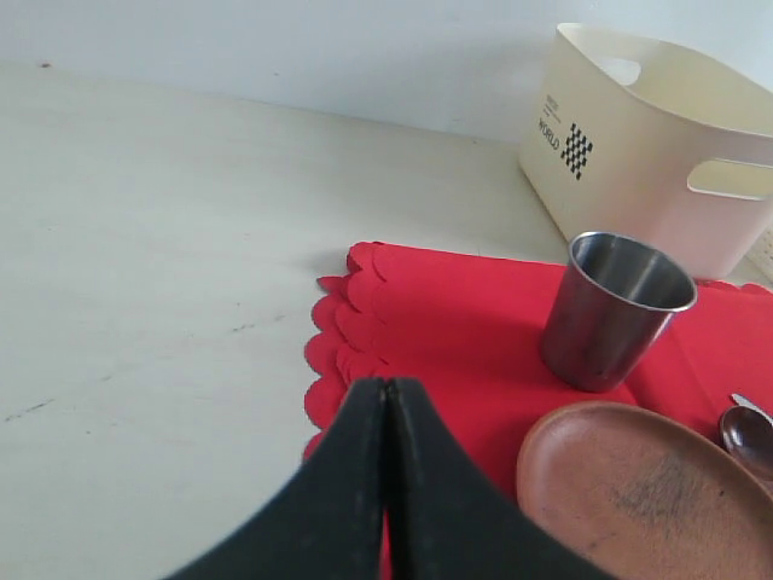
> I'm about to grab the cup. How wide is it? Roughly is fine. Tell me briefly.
The true width of the cup is 64mm.
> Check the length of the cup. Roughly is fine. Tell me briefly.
The maximum extent of the cup is roughly 97mm.
